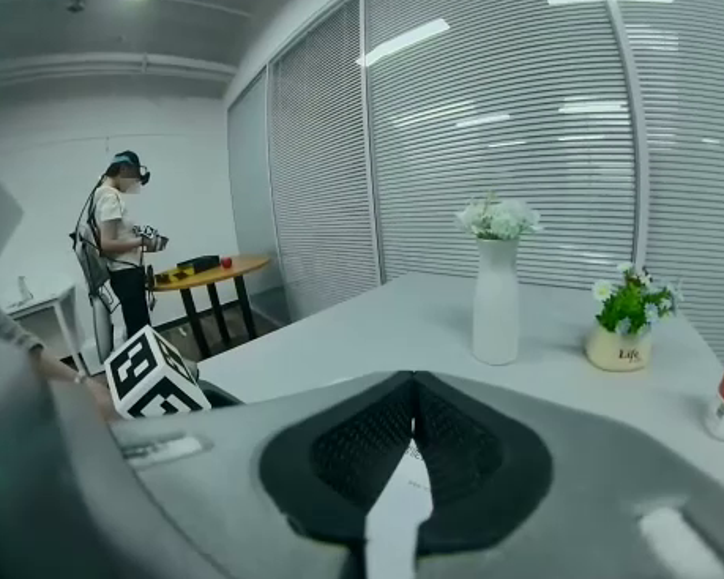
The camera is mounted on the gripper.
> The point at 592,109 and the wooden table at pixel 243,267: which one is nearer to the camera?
point at 592,109
